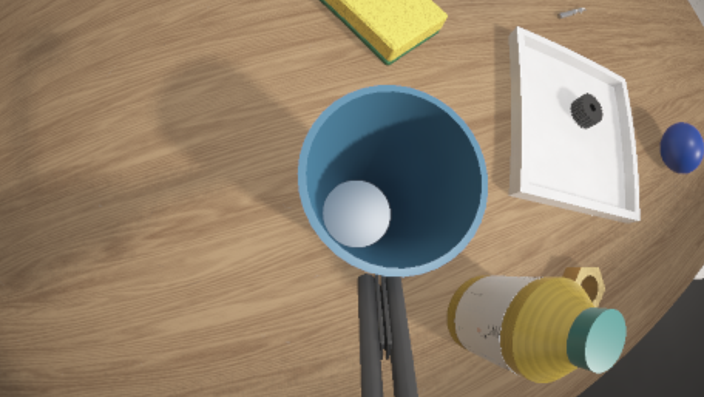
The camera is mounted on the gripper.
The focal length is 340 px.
Q1. Tell me the distance from the viewpoint to the cup at (x=392, y=181).
A1. 21.3 cm.

Q2. How far is the nut at (x=588, y=283) from where the picture was taken?
A2. 24.2 cm.

Q3. what depth is the tray at (x=561, y=139) at
A3. 27.0 cm.

Q4. Which one's nearer, the bottle at (x=534, y=326) or the sponge at (x=377, y=3)?
A4. The bottle.

Q5. Kindly provide the distance between the nut at (x=588, y=283) and the sponge at (x=377, y=3).
A5. 29.8 cm.

Q6. Quick one: depth of the gear at (x=587, y=111)?
A6. 25.9 cm.

Q7. Is the point at (x=613, y=141) in excess of 14 cm from the lens?
A7. Yep.

